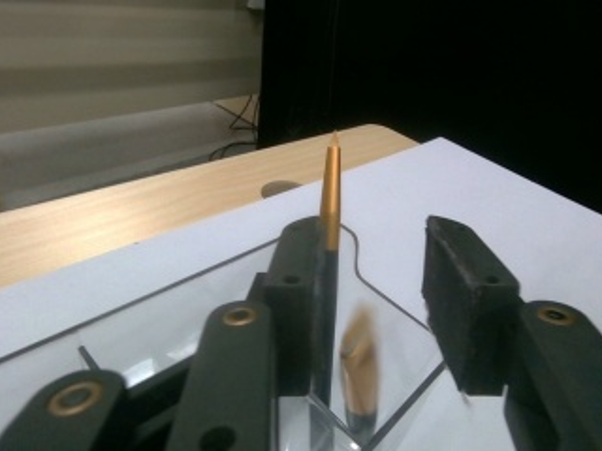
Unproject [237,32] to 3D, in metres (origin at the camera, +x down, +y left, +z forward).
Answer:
(-0.752, 0.242, 1.613)

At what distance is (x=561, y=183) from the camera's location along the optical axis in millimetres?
1006

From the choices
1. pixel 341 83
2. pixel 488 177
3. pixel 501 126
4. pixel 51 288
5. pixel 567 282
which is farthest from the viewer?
pixel 341 83

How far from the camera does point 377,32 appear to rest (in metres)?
1.27

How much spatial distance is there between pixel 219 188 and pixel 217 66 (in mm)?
1403

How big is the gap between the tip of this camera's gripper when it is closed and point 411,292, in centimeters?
17.2

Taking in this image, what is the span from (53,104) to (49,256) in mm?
1219

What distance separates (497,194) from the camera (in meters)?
0.41

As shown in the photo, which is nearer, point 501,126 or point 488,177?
point 488,177

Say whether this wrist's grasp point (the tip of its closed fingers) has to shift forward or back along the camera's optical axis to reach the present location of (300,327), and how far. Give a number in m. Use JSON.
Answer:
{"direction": "back", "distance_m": 0.033}

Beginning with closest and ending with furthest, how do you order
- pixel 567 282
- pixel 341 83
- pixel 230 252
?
1. pixel 230 252
2. pixel 567 282
3. pixel 341 83

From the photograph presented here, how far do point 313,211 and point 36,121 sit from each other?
1.27m

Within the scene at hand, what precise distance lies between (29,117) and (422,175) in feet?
4.17

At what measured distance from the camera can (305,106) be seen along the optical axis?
1.45m

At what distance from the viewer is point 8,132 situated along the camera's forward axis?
1252mm

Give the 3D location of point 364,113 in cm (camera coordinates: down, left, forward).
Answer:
(-39.0, -22.1, 140.9)

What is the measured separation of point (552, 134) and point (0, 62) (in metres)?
1.45

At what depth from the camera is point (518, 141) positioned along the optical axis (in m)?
1.05

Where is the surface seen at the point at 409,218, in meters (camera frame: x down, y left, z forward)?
(-0.006, -0.093, 0.346)

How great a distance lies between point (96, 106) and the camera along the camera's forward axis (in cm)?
137.6

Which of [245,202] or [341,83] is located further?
[341,83]

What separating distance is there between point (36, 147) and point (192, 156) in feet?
1.80

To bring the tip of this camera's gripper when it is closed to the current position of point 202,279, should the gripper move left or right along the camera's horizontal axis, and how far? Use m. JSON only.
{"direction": "left", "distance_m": 0.078}

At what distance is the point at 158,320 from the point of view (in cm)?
22.3

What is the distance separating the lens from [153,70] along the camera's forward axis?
1.45 m

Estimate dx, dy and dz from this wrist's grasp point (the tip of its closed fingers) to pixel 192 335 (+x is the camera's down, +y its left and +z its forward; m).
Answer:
(0.050, 0.075, 0.106)

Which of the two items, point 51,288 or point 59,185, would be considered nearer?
point 51,288
